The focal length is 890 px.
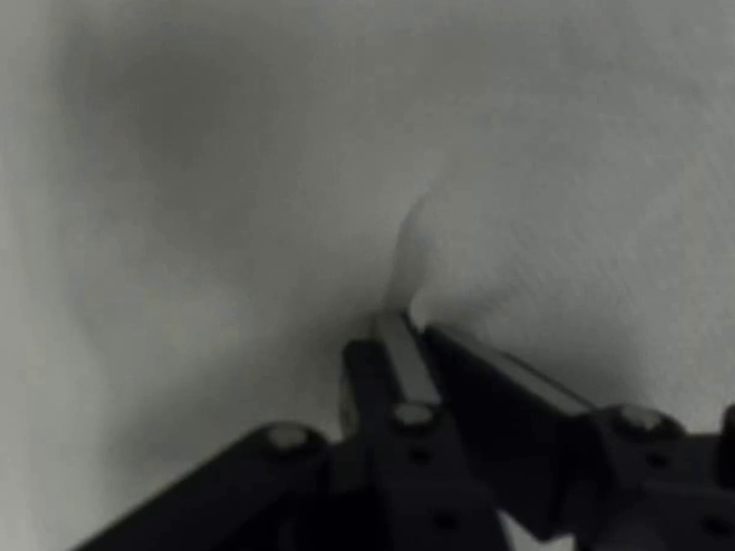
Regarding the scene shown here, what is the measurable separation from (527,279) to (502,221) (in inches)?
0.46

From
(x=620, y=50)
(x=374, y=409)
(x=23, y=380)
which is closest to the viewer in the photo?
(x=374, y=409)

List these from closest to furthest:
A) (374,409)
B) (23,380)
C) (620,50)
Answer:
(374,409), (620,50), (23,380)

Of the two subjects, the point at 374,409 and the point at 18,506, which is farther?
the point at 18,506

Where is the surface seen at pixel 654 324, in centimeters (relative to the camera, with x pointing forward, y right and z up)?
(17.0, 5.2, -0.9)

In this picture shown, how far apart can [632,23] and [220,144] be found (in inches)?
2.95

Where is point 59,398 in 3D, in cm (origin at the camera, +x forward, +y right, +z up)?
(18.6, -6.7, -2.7)

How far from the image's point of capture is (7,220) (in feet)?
0.58

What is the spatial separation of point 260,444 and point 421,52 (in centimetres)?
7.9

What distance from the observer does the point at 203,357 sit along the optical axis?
0.586 feet

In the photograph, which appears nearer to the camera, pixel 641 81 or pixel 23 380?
pixel 641 81

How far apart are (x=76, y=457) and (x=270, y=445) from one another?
3.60 inches

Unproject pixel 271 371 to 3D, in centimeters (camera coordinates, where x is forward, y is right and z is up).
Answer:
(17.9, -2.0, -2.0)

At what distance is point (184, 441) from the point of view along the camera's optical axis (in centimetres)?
18.6

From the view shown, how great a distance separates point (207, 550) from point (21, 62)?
4.27 inches

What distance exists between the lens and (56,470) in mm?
194

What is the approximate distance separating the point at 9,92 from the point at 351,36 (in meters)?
0.07

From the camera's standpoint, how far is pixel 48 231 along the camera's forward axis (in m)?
0.17

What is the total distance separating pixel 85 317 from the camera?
7.04 inches

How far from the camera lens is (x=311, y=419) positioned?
18.2 cm

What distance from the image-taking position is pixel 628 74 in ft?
0.52

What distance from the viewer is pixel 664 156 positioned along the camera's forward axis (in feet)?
0.53
